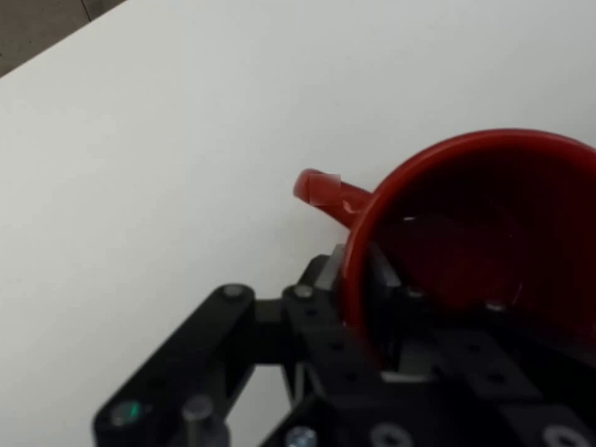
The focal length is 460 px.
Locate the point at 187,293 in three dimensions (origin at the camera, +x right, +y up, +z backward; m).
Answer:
(-0.059, -0.038, -0.240)

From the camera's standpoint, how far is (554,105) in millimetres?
217

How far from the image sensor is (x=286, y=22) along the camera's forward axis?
23.6cm

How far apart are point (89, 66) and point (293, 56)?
11.7 cm

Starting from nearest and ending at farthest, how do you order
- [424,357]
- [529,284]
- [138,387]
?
[138,387] → [424,357] → [529,284]

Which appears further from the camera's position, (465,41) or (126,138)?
(126,138)

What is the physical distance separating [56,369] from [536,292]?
9.75 inches

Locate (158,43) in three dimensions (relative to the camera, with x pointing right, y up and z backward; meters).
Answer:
(-0.077, 0.099, -0.246)

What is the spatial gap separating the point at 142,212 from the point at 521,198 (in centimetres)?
18.3

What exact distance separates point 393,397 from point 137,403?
47 millimetres

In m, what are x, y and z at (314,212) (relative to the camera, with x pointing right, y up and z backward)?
(0.008, 0.005, -0.231)

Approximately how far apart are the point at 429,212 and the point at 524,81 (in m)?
0.076

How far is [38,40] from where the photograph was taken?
137.5 centimetres

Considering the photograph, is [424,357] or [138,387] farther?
[424,357]

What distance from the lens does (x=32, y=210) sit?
0.254 metres

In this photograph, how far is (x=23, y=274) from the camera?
25.4 cm

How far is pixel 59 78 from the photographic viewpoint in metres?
0.254

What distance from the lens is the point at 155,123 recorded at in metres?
0.245

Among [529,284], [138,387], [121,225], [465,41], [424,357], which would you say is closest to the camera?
[138,387]

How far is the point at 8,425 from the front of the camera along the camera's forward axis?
0.253 meters

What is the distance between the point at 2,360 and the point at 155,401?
229 mm

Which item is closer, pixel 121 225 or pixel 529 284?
pixel 529 284

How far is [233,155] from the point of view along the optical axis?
0.238m
